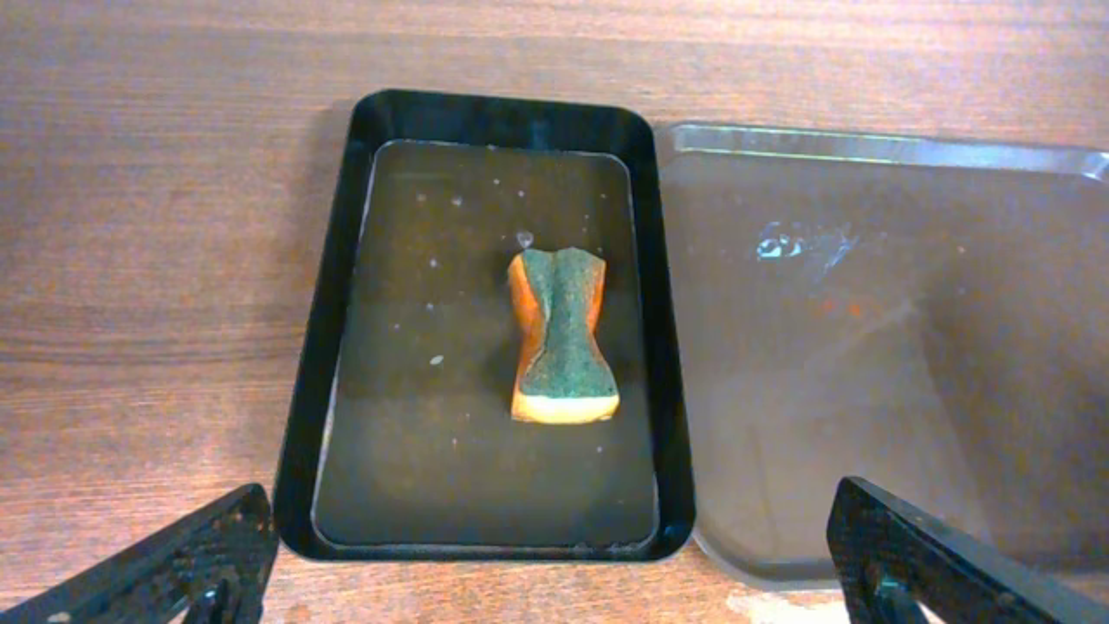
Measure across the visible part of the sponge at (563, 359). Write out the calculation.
Actual size ≈ 9.7 cm
Edges: (561, 250), (565, 423)
Size in the image = sqrt((565 - 561)^2 + (423 - 250)^2) = 173 px
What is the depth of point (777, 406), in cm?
32.7
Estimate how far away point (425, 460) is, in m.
0.29
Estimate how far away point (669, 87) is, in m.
0.44
